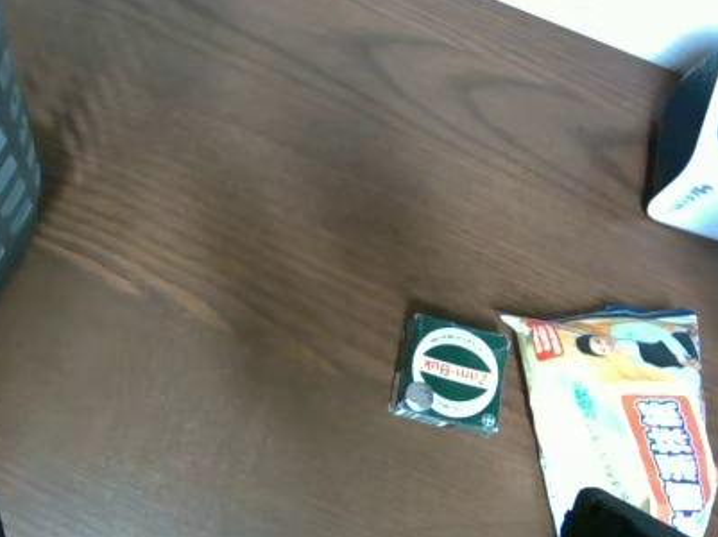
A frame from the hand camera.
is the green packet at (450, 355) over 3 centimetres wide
Yes.
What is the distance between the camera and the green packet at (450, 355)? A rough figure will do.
~36 centimetres.
